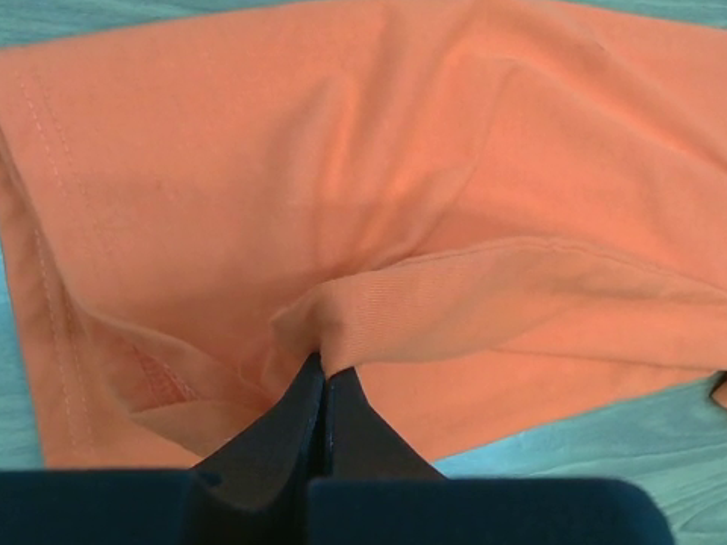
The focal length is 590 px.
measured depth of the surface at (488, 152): 271 mm
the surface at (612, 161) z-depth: 301 mm
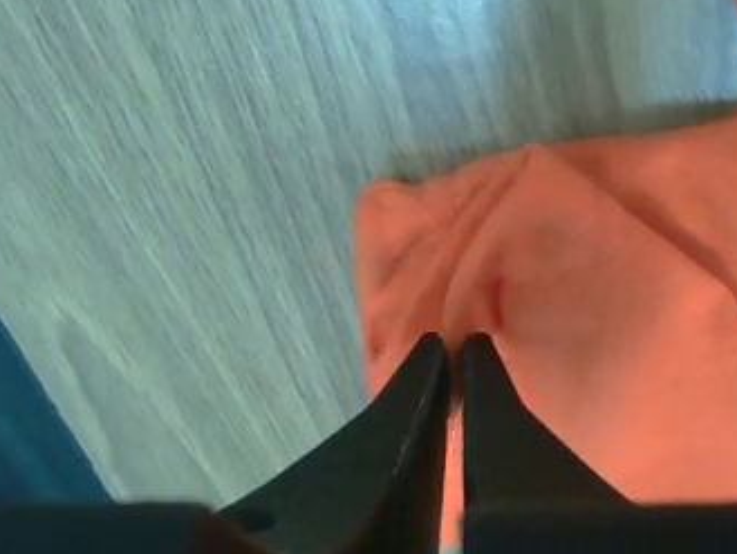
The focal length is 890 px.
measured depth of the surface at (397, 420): 106 mm
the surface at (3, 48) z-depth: 164 mm
